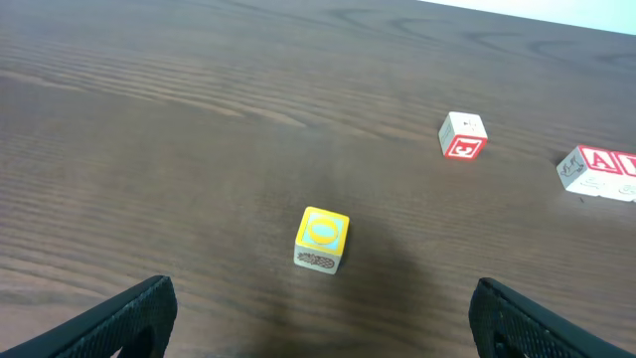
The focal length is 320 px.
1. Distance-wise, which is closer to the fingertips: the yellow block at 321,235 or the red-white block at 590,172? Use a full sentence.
Comparing the yellow block at 321,235 with the red-white block at 590,172, the fingertips are nearer to the yellow block.
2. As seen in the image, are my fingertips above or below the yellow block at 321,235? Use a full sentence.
The fingertips appear below the yellow block at 321,235 in the image.
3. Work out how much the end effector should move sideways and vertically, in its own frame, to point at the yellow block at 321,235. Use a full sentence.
To line the gripper up with the yellow block at 321,235 in its own frame, it should move 0.001 m right and 0.050 m down.
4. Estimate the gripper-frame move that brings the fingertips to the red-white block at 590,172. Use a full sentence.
The TCP reaches the red-white block at 590,172 after a tool-frame translation of 0.231 m right, 0.043 m down and 0.177 m forward.
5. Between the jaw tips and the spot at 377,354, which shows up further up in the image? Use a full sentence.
In the image, the jaw tips appear further up.
